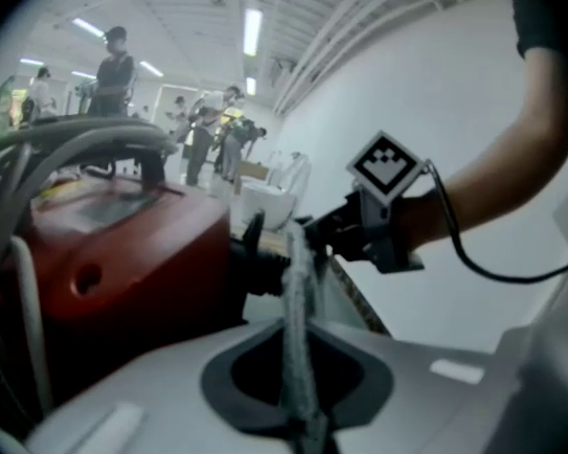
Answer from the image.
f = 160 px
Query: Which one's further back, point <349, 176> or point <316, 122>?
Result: point <316, 122>
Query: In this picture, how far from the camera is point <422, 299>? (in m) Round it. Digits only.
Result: 0.44
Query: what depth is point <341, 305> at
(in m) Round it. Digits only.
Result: 0.69
